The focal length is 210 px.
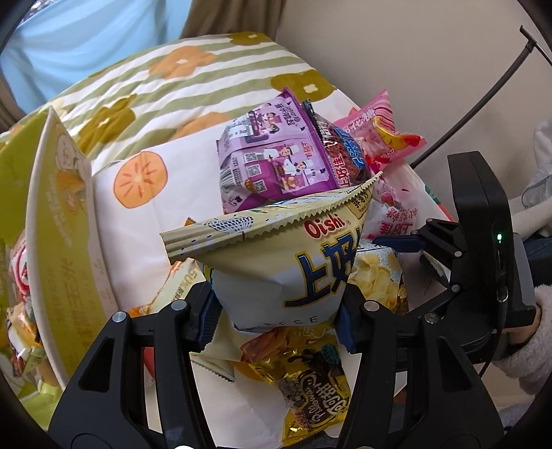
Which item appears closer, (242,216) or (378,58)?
(242,216)

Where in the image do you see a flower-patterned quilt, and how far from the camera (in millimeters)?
(145, 96), 539 millimeters

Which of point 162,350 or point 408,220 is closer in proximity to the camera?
point 162,350

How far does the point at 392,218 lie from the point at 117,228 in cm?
32.4

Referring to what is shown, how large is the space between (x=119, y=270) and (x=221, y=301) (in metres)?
0.182

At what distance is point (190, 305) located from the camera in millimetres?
76

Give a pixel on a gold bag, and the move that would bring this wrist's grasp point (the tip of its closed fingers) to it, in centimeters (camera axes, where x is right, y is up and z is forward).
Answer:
(310, 386), offset (2.9, -11.2, 0.3)

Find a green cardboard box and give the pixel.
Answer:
(65, 241)

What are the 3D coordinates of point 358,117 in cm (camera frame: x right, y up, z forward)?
(11.0, 12.6, 25.2)

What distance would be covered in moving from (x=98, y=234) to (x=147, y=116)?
1.535 ft

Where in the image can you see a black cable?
[492, 92]

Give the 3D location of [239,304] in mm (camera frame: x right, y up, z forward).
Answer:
(-14, -37, 79)

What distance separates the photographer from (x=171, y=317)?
0.216ft

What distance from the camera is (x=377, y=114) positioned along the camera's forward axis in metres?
0.227

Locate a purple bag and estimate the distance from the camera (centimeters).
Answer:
[272, 159], 18.0 centimeters

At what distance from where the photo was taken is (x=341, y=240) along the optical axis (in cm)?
8.1

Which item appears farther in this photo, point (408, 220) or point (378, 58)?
point (378, 58)

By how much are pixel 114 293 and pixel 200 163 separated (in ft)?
0.620

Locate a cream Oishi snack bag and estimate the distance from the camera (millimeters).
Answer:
[286, 262], 70 millimeters

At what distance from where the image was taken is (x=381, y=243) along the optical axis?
19.3 cm

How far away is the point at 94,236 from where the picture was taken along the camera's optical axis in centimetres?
17.1

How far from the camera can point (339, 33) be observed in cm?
65.9

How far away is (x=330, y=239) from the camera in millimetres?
79
